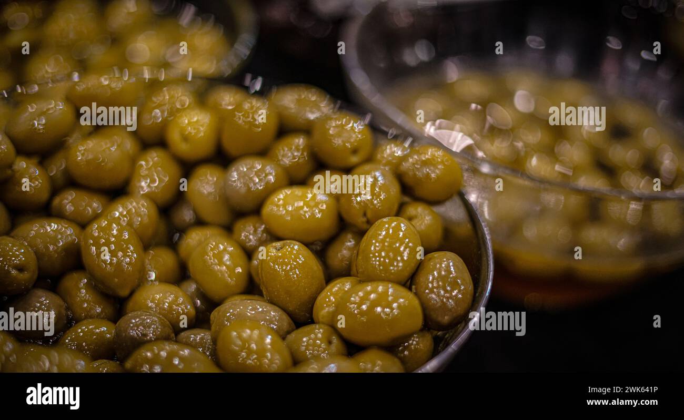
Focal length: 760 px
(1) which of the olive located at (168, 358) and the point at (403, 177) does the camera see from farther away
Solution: The point at (403, 177).
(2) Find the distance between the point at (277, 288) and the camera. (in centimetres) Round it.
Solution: 24 centimetres.
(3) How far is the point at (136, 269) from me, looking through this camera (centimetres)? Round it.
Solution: 25 centimetres.
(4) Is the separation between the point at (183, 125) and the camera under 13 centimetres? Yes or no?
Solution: No.
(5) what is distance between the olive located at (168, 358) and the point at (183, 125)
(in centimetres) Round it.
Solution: 9 centimetres.
